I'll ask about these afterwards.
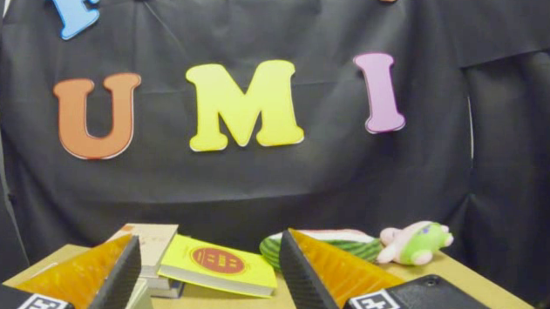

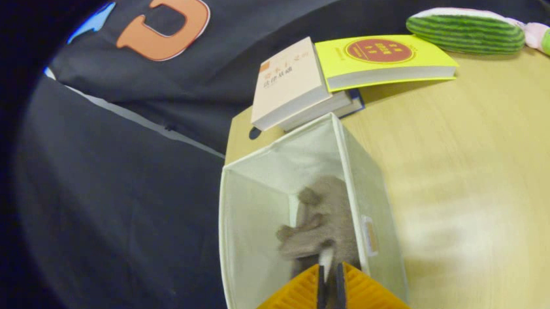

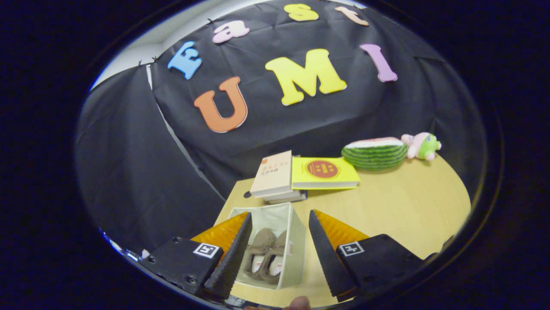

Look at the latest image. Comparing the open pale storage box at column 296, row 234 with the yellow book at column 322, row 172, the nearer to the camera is the open pale storage box.
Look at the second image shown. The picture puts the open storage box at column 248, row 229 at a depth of 11.4 in.
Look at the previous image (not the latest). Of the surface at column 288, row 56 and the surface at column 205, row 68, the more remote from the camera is the surface at column 205, row 68.
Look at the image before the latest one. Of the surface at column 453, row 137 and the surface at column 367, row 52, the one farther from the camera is the surface at column 367, row 52.
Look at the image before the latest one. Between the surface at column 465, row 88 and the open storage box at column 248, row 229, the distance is 19.1 in.
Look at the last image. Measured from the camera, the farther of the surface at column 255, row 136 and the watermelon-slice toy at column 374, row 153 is the surface at column 255, row 136.
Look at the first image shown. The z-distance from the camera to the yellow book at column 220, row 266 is 22.5 in.
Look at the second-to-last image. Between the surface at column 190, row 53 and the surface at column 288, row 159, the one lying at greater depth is the surface at column 190, row 53.
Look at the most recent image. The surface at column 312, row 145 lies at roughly 28.8 in from the camera.
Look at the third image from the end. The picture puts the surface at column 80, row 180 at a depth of 30.0 in.
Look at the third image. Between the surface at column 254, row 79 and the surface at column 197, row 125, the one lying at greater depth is the surface at column 197, row 125.
